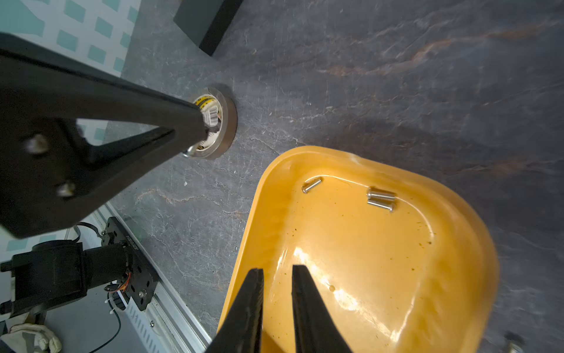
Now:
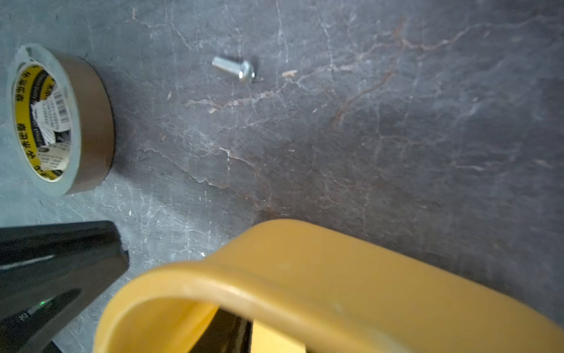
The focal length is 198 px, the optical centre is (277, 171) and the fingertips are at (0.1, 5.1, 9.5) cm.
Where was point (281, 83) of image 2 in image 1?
[325, 111]
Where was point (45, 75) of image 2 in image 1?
[207, 101]
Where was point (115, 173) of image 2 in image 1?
[230, 151]
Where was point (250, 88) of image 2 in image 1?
[311, 112]
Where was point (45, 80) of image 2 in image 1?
[207, 103]
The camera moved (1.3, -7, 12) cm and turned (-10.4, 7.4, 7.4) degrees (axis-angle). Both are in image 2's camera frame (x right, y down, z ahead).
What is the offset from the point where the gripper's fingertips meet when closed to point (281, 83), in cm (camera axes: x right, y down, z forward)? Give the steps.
Match in image 1: (325, 111)
Lens distortion: small, but non-square pixels can throw off triangulation
Depth by eye: about 9.7 cm
Right of the camera: about 0.2 cm
Down from the camera: about -4.0 cm
From the fingertips = (right, down, depth) - fingertips = (0.2, -4.0, 9.7) - (0.1, 5.1, 9.5) = (0.1, -9.1, 0.2) cm
Would closing now pinch that exact spot? no
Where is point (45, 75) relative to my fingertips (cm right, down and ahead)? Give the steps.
Match in image 1: (207, 101)
Lens distortion: small
Without the rotation = (207, 101) rotated by (10.4, -7.4, -7.4) degrees = (157, 65)
Parallax in x = 157 - 45 = 112 px
Pixels from centre = 157 - 277 = -120 px
Depth = (focal length * move right - pixels from centre * move ahead) / parallax = (198 * 1.3 - (-120) * 12) / 112 = (257.4 - (-1440)) / 112 = 1697.4 / 112 = 15.2 cm
Right of the camera: about -18.0 cm
Down from the camera: about -6.9 cm
From the fingertips = (right, down, depth) - fingertips = (-18.0, -6.9, 15.2) - (0.1, 5.1, 9.5) = (-18.1, -12.0, 5.7) cm
Would closing now pinch that exact spot? no
